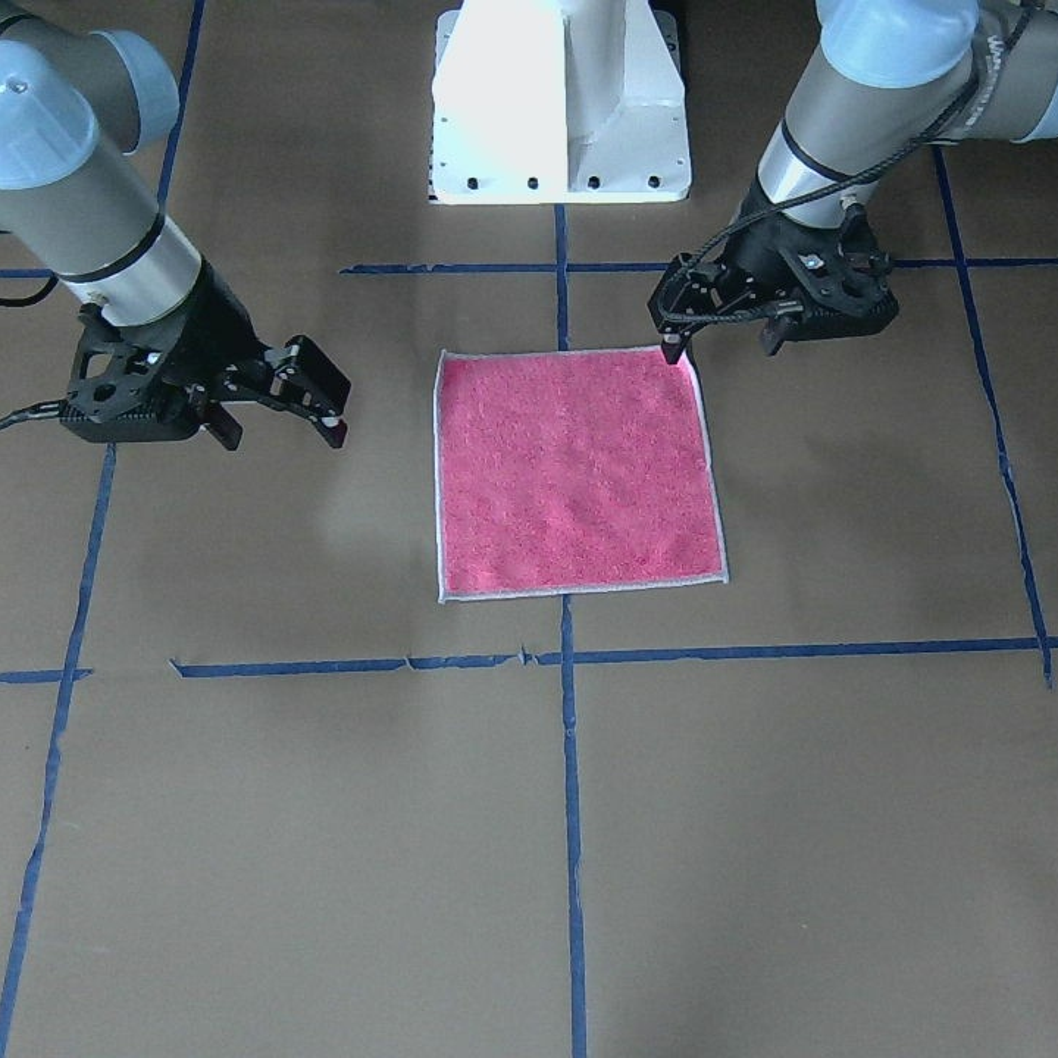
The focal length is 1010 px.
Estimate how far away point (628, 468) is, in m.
0.905
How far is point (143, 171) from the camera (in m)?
1.020
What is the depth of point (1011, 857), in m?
0.783
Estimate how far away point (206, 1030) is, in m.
0.713
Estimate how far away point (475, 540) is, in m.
0.872
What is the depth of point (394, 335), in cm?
95.9
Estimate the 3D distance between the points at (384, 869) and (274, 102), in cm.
79.2
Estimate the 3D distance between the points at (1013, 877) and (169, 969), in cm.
62.6
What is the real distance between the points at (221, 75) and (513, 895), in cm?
89.0
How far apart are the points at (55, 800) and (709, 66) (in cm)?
95.3
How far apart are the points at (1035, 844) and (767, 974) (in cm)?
23.3
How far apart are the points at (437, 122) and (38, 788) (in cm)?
72.7
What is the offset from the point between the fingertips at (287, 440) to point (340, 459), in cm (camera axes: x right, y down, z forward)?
0.8, 0.6, 11.3
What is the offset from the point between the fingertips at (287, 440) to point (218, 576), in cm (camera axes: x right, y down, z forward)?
-7.8, 10.8, 6.0
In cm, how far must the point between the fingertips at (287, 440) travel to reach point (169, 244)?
20.5
